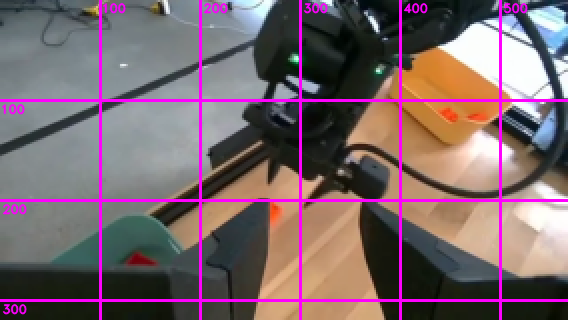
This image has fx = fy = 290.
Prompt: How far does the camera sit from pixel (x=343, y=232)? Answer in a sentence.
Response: In camera coordinates, pixel (x=343, y=232) has a depth of 42.2 cm.

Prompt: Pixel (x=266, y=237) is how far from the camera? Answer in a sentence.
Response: In camera coordinates, pixel (x=266, y=237) has a depth of 9.7 cm.

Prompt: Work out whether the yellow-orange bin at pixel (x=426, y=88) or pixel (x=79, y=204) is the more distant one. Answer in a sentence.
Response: Checking the yellow-orange bin at pixel (x=426, y=88) against pixel (x=79, y=204), the farther from the camera turns out to be pixel (x=79, y=204).

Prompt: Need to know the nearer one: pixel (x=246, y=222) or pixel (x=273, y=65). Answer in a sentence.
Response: Between pixel (x=246, y=222) and pixel (x=273, y=65), the one that comes first in depth is pixel (x=246, y=222).

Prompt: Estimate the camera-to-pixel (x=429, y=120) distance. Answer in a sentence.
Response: From the viewpoint of this photo, pixel (x=429, y=120) is 55.6 cm away.

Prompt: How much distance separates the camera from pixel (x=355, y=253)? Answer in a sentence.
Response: Pixel (x=355, y=253) has a depth from the camera of 40.6 cm.

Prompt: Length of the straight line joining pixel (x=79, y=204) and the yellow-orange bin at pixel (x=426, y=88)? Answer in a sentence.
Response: In the real scene, pixel (x=79, y=204) and the yellow-orange bin at pixel (x=426, y=88) are separated by 140.5 cm, point to point.

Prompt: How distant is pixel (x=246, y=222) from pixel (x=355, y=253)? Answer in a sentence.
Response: distance from pixel (x=355, y=253) to pixel (x=246, y=222) is roughly 35.9 cm

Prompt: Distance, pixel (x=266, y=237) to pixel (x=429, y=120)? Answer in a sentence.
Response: The actual distance between pixel (x=266, y=237) and pixel (x=429, y=120) is close to 54.9 cm.

